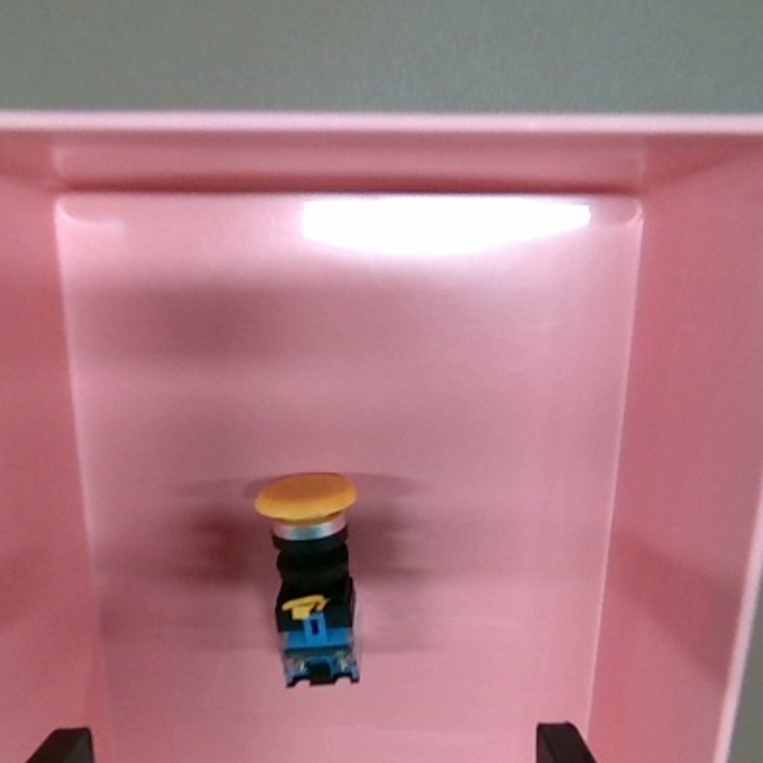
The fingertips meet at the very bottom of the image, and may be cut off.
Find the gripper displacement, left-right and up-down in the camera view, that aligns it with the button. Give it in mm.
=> The end effector points straight at the button after shifting 11 millimeters to the left and 3 millimeters up.
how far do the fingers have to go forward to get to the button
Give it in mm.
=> In the gripper's forward direction, the gap from the tips to the button measures 123 millimeters.
